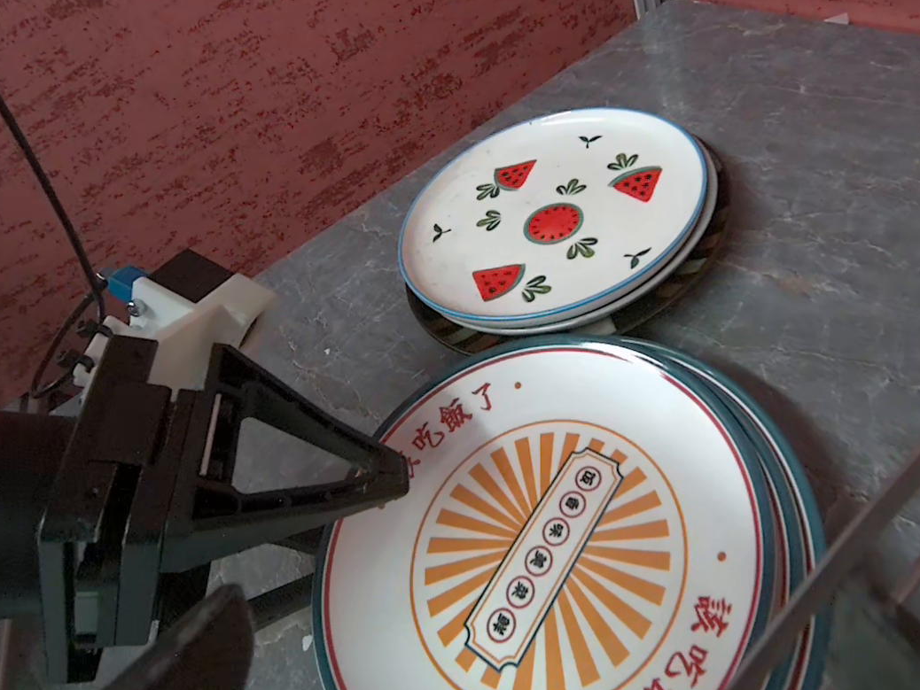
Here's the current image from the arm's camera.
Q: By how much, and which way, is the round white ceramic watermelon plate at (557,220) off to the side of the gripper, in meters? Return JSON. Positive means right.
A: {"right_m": 0.021}
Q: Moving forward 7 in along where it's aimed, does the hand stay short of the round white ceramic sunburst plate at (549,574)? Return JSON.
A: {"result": false}
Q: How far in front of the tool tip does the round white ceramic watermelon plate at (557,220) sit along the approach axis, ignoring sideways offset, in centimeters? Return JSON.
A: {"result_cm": 30.9}
